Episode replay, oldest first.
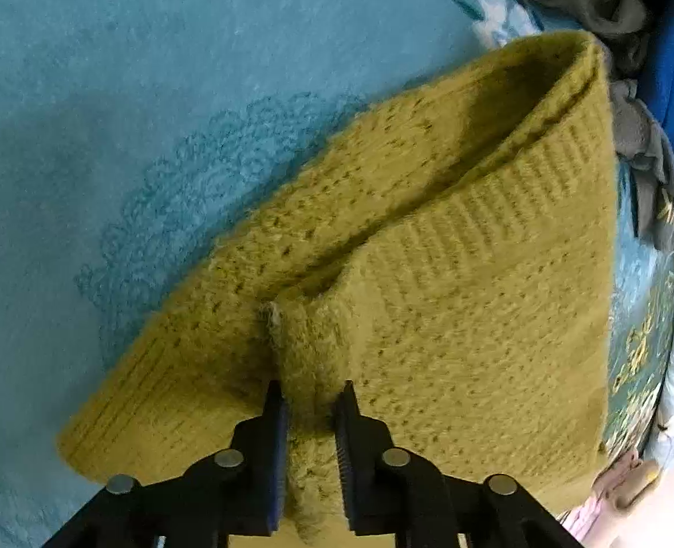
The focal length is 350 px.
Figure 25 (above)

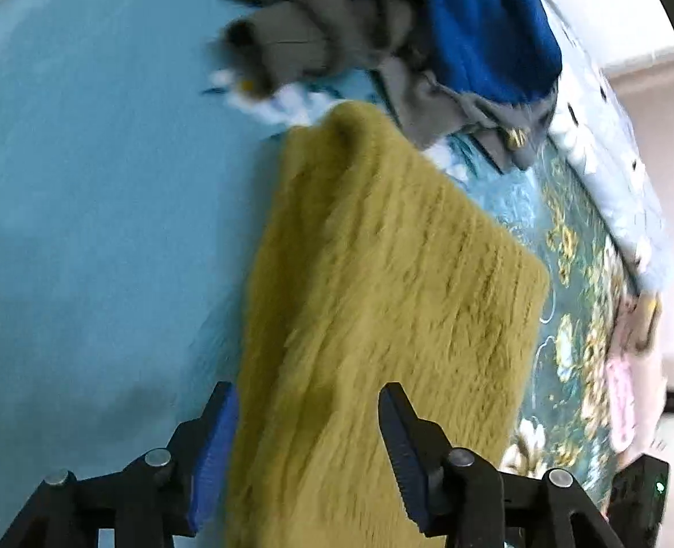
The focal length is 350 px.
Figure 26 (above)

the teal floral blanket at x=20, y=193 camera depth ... 12 cm.
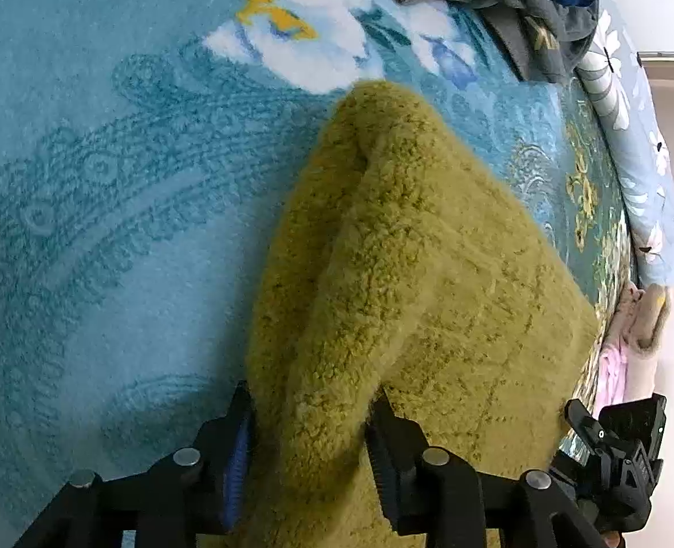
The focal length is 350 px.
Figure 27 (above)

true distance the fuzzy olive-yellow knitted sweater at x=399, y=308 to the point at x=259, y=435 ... 5 cm.
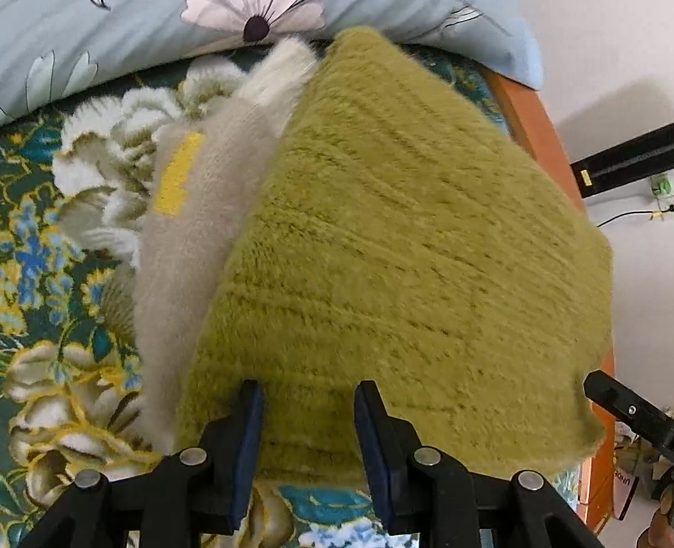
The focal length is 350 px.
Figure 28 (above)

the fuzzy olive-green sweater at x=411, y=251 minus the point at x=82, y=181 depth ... -4 cm.
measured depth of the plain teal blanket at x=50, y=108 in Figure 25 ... 8 cm.
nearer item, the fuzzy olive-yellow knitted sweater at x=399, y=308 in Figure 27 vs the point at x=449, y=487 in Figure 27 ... The point at x=449, y=487 in Figure 27.
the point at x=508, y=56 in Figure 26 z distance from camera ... 30 cm.
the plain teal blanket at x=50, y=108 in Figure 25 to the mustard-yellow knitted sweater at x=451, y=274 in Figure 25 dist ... 16 cm.
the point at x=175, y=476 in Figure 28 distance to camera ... 6 cm.
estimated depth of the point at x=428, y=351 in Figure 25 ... 13 cm.
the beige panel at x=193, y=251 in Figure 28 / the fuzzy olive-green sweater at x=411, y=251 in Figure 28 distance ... 9 cm.
